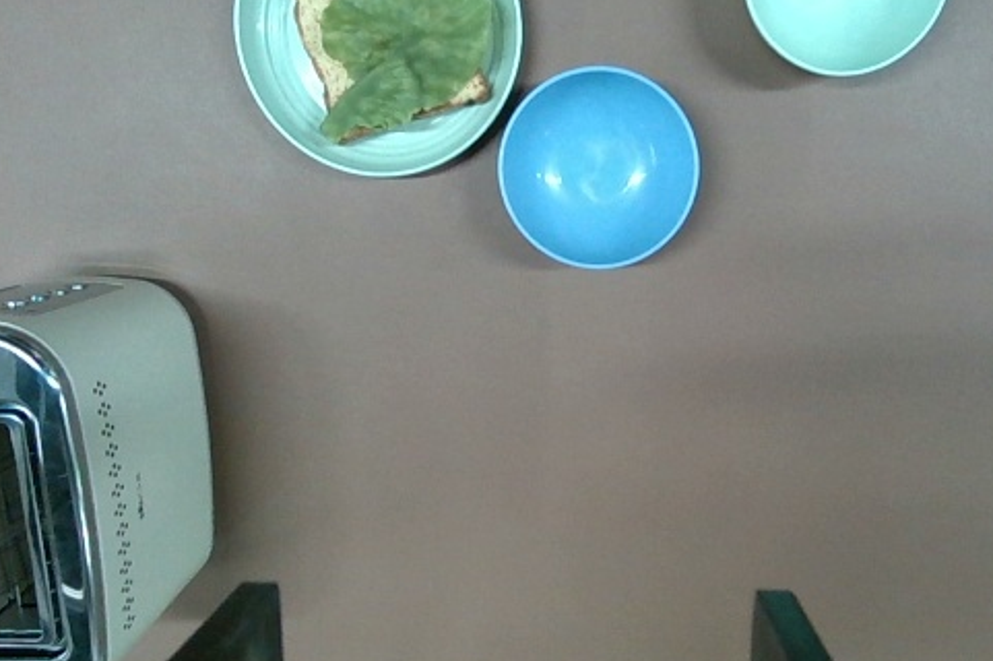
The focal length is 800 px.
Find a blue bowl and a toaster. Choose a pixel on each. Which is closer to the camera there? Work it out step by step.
Blue bowl: pixel (599, 151), depth ≈ 57.7 cm
Toaster: pixel (54, 416), depth ≈ 45.2 cm
Depths: 45.2 < 57.7
Closer to the camera: toaster
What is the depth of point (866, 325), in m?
0.614
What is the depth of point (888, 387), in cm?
62.4
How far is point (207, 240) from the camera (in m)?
0.605
